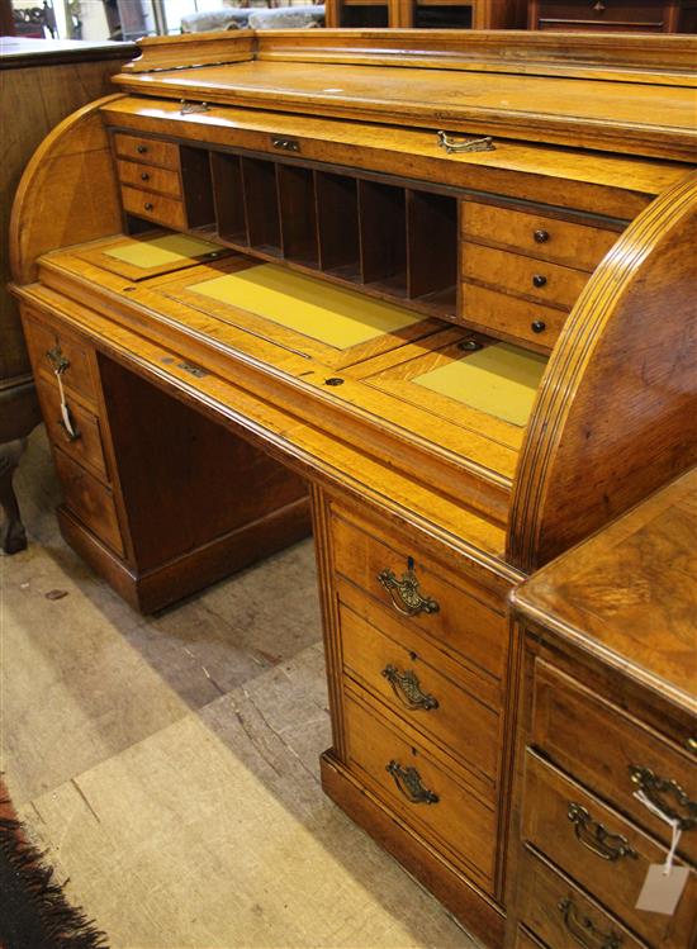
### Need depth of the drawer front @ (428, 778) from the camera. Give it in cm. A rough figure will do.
Close to 216 centimetres.

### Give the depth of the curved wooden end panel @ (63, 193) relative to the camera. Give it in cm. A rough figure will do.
278 centimetres, roughly.

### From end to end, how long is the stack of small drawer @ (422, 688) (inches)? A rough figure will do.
Around 23 inches, longest side.

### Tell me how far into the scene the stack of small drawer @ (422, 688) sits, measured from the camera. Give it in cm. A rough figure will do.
That's 208 centimetres.

